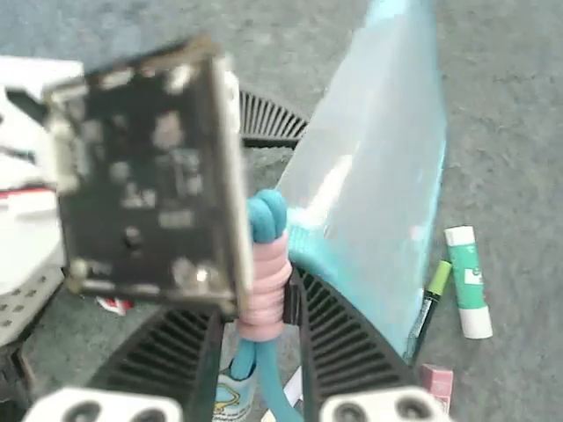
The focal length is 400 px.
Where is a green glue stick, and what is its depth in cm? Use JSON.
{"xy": [460, 237], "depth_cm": 29.3}
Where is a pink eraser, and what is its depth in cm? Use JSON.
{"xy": [436, 378], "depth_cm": 28.1}
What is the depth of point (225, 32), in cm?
29.1
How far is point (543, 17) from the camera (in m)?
0.349
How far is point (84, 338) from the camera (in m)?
0.257
